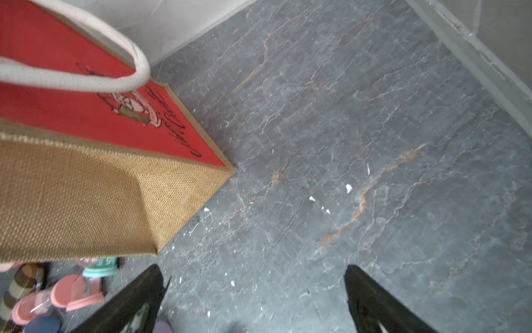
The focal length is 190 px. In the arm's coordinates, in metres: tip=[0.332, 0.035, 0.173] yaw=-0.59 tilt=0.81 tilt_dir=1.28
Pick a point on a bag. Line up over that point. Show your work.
Bag: pixel (113, 167)
Where the gripper would land: (295, 247)
Error right in the picture ≈ -0.193 m
Error up in the picture ≈ 0.084 m
Picture right, in the arm's axes = (cos(yaw), sin(yaw)) = (cos(-0.59), sin(-0.59)) = (0.831, -0.556)
Picture up, in the arm's axes = (-sin(yaw), cos(yaw)) = (0.556, 0.831)
Move = error right × picture right + error up × picture up = -0.193 × (0.831, -0.556) + 0.084 × (0.556, 0.831) = (-0.114, 0.177) m
Goal = tip + move = (0.332, 0.035) + (-0.114, 0.177) = (0.218, 0.212) m
Length of the move = √((-0.114)² + 0.177²) = 0.211 m
Lined up before moving (within 0.02 m)? 0.211 ≥ 0.02, so no
